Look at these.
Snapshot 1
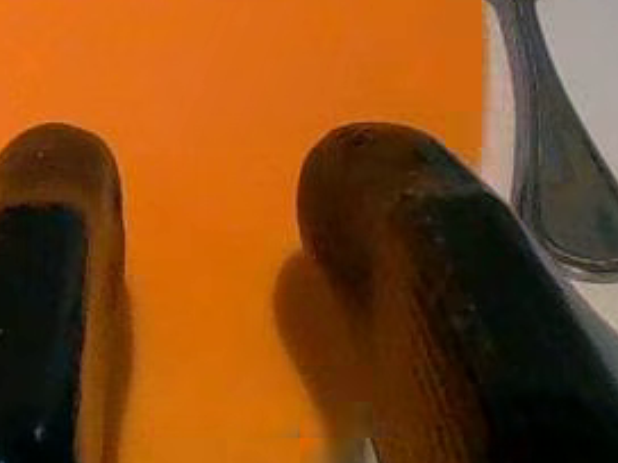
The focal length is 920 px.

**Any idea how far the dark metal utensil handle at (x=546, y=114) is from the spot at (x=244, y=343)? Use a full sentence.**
Between the dark metal utensil handle at (x=546, y=114) and the spot at (x=244, y=343), the distance is 12.8 cm.

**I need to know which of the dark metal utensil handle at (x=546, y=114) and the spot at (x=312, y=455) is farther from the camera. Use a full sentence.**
Of the two, the dark metal utensil handle at (x=546, y=114) and the spot at (x=312, y=455), the farther is the dark metal utensil handle at (x=546, y=114).

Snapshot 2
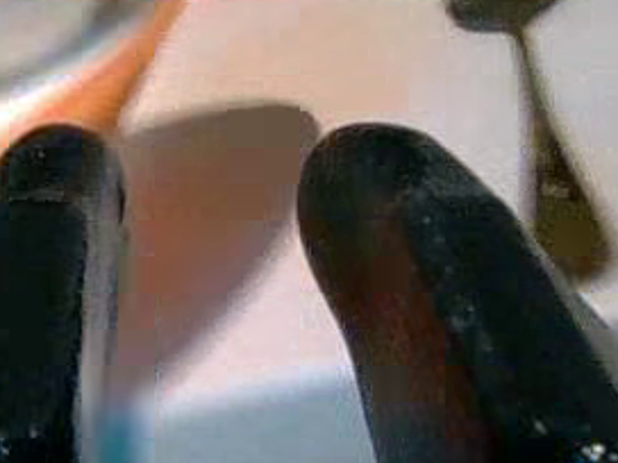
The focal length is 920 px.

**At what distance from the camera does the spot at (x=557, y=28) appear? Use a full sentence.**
Relative to the camera, the spot at (x=557, y=28) sits at a depth of 31.0 cm.

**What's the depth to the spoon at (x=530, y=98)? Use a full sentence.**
The z-distance from the camera to the spoon at (x=530, y=98) is 28.0 cm.

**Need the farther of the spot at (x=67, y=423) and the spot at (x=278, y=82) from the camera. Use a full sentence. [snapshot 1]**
Depth comparison of the spot at (x=67, y=423) and the spot at (x=278, y=82): the farther is the spot at (x=278, y=82).

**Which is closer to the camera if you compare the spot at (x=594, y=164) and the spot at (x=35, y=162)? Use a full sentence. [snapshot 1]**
Between the spot at (x=594, y=164) and the spot at (x=35, y=162), the one more in the foreground is the spot at (x=35, y=162).

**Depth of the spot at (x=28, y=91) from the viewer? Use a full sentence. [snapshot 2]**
From where the picture was taken, the spot at (x=28, y=91) is about 49.4 cm away.

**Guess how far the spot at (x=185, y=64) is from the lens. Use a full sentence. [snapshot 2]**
The range from the camera to the spot at (x=185, y=64) is 42.8 cm.

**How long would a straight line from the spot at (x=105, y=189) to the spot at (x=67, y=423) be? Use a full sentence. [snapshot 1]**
The estimated distance from the spot at (x=67, y=423) to the spot at (x=105, y=189) is 3.1 cm.

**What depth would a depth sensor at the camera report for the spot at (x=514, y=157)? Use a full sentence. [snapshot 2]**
The camera is separated from the spot at (x=514, y=157) by 26.2 cm.

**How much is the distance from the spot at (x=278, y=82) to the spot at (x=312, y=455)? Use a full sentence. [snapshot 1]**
The 3D distance between the spot at (x=278, y=82) and the spot at (x=312, y=455) comes to 4.8 cm.

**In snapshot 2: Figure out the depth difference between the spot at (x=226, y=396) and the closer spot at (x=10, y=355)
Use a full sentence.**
The camera's distance to the spot at (x=226, y=396) is greater than its distance to the spot at (x=10, y=355) by 16.5 cm.

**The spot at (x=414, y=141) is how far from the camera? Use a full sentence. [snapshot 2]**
The spot at (x=414, y=141) has a depth from the camera of 9.5 cm.

